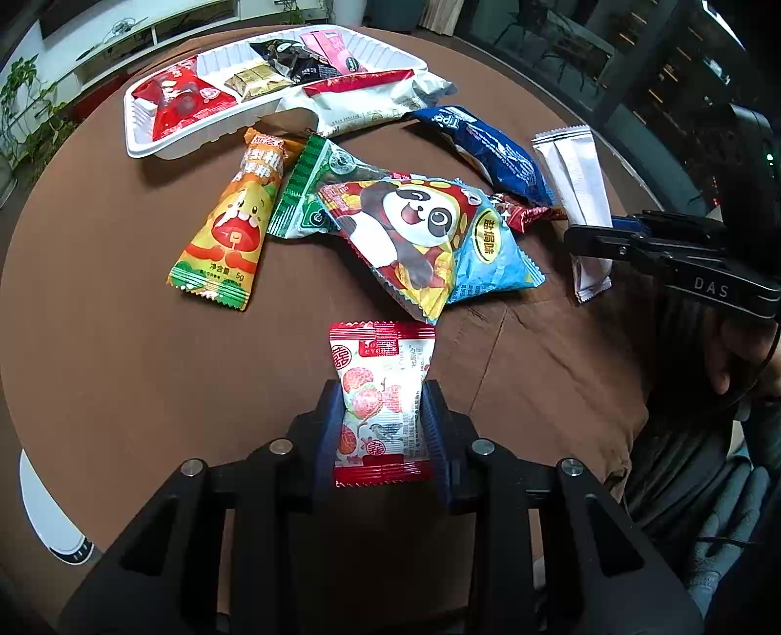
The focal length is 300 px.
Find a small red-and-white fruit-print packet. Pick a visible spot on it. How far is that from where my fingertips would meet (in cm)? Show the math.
Where the fingertips would meet: pixel (382, 391), depth ≈ 13.1 cm
Small red-and-white fruit-print packet: pixel (381, 367), depth ≈ 12.6 cm
Ahead = object depth - fingertip depth = 12.6 - 13.1 = -0.5 cm
Right of the fingertips ≈ 0.0 cm
Down from the fingertips ≈ -1.2 cm
Distance = √(ahead² + right² + down²) = √((-0.5)² + 0.0² + (-1.2)²) = 1.3 cm
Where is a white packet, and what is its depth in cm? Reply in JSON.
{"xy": [576, 171], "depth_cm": 15.8}
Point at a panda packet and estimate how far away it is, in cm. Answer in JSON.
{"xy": [430, 230], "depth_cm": 14.4}
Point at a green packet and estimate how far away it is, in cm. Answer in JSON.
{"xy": [308, 196], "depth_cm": 16.3}
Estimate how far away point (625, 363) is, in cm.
17.8
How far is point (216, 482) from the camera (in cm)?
6.5
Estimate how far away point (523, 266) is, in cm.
15.8
